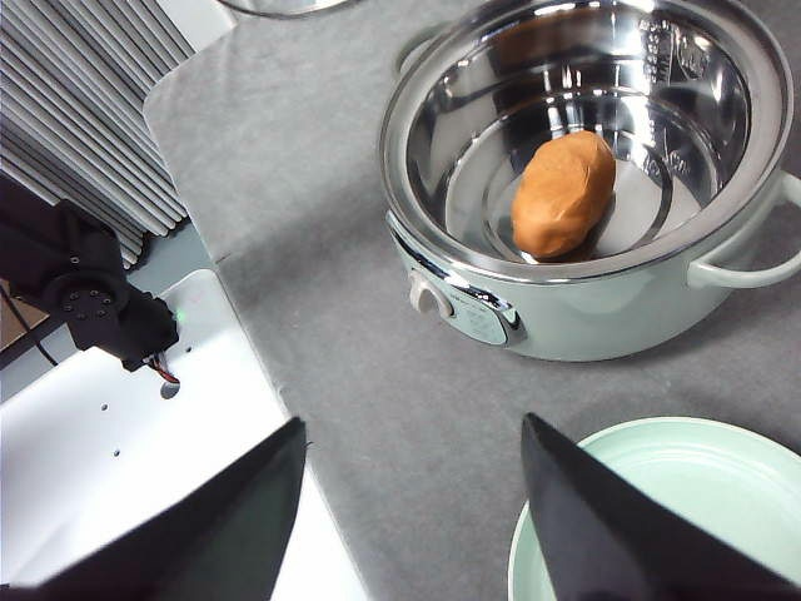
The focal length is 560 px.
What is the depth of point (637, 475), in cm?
35.8
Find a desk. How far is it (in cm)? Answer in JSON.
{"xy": [327, 302], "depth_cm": 50.1}
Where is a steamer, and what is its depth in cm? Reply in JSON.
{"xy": [588, 307], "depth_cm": 31.5}
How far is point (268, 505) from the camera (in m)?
0.10
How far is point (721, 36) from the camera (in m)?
0.34
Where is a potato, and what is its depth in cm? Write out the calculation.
Location: (563, 190)
Edge pixels: (529, 253), (598, 134)
Span in the image = √((598 − 529)² + (253 − 134)²) = 138 px
Actual span ≈ 8.9 cm
Distance = focal length × actual span / span in the image = 560 × 8.9 / 138 = 36.1 cm
